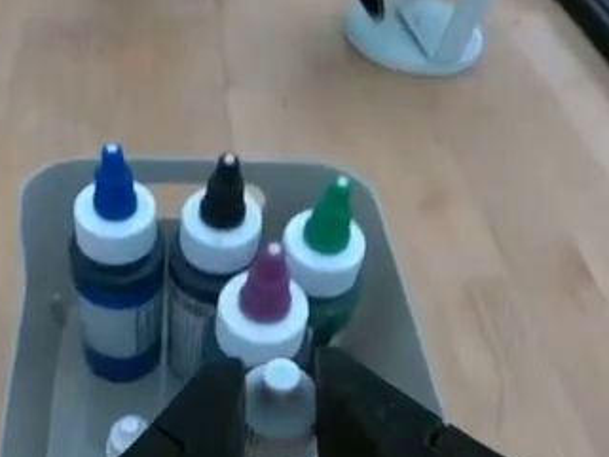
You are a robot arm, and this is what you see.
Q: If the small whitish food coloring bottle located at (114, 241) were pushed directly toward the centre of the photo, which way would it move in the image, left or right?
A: right
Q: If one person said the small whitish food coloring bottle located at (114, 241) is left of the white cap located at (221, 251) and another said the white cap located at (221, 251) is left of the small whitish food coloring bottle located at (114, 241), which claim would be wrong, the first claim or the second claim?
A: the second claim
